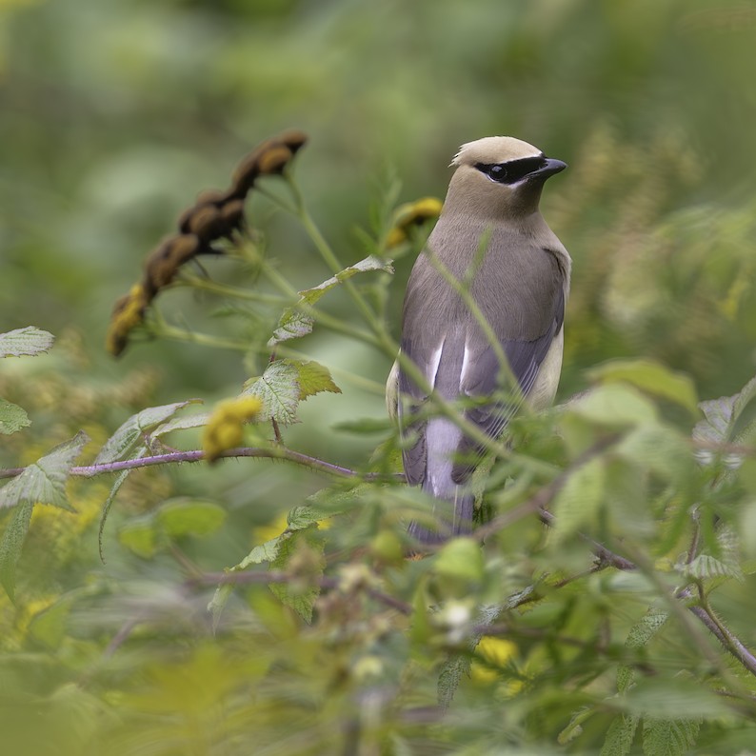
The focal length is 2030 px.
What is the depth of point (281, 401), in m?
0.486
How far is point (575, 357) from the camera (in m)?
0.753
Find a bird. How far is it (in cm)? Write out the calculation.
Position in the image: (455, 335)
Edges: (430, 540), (516, 139)
Size in pixels = √((516 − 430)² + (540 − 139)²) = 410 px
Physical size ≈ 14.0 cm
Depth = focal length × physical size ÷ size in pixels = 2030 × 14.0 ÷ 410 = 69.3 cm
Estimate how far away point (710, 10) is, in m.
0.683
